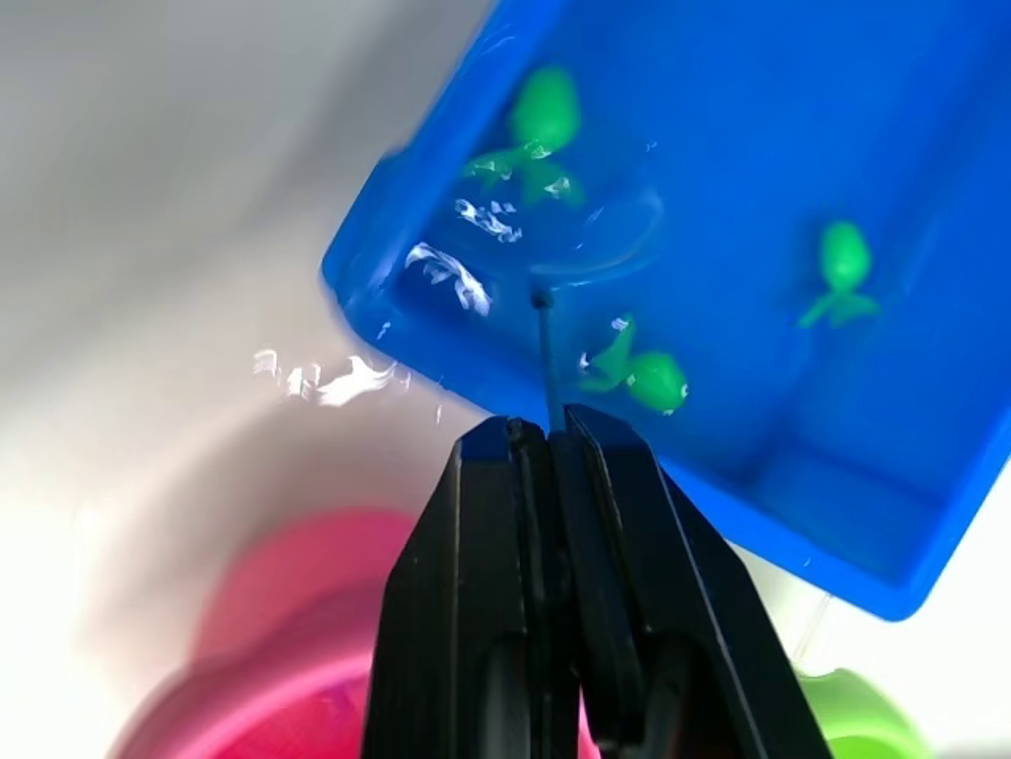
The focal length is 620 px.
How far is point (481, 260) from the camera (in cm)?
18.1
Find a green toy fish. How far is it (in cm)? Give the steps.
Position in the image: (654, 380)
Edges: (605, 351), (676, 407)
Span in pixels = sqrt((676 - 605)^2 + (407 - 351)^2) = 90 px
Actual span: about 3.0 cm
Depth = focal length * actual span / span in pixels = 620 * 3.0 / 90 = 20.7 cm
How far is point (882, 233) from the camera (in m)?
0.216
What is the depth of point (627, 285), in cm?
19.4
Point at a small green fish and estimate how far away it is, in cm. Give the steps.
Position in the image: (844, 249)
Edges: (835, 326), (861, 235)
Span in pixels = sqrt((861 - 835)^2 + (326 - 235)^2) = 95 px
Actual span: about 3.2 cm
Depth = focal length * actual span / span in pixels = 620 * 3.2 / 95 = 20.9 cm
